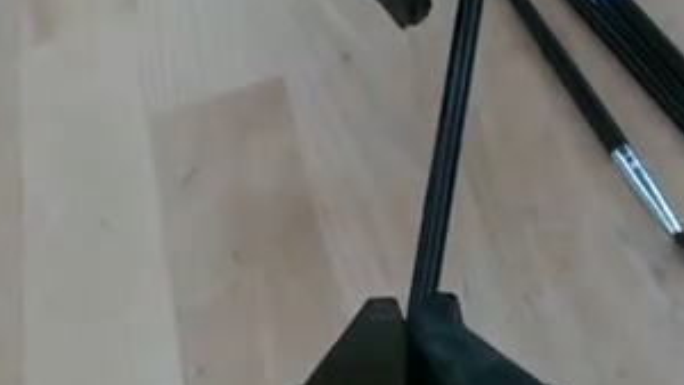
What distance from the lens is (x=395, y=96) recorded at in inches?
9.44

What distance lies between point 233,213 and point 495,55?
0.324ft

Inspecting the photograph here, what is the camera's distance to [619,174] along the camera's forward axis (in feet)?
0.70

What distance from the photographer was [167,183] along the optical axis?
0.24m

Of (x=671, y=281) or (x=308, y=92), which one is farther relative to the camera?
(x=308, y=92)

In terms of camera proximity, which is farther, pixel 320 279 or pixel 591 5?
pixel 591 5

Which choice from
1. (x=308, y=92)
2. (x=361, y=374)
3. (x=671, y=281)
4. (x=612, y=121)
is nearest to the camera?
(x=361, y=374)

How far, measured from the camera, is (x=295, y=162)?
9.18 inches

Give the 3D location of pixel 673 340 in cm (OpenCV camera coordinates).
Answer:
(8.4, 3.8, 18.9)

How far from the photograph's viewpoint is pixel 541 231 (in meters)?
0.21

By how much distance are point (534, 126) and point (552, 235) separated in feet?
0.12

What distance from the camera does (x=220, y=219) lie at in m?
0.23

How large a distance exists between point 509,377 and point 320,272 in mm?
137

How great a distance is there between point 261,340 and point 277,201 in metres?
0.04

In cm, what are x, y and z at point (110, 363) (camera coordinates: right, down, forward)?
(-6.6, 4.9, 20.9)

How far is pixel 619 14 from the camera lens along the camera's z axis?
0.782 ft

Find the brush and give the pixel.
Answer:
(461,48)

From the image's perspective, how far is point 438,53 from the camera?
0.24m
